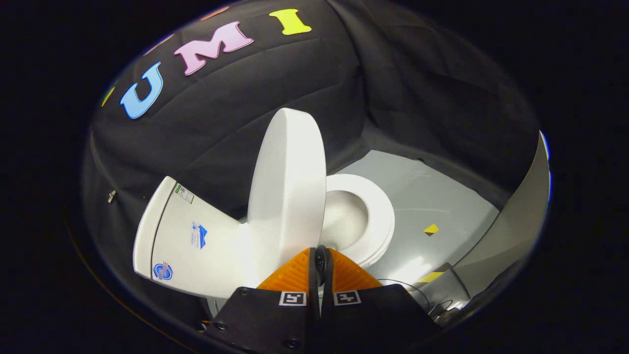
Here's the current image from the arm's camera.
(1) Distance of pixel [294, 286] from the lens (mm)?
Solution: 83 mm
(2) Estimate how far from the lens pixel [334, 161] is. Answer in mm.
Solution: 1050 mm
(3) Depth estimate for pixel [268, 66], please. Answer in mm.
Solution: 506 mm
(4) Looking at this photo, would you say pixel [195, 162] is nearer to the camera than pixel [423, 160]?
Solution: yep
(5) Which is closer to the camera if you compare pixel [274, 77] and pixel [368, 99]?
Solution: pixel [274, 77]
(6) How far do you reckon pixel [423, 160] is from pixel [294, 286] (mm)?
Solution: 1031 mm
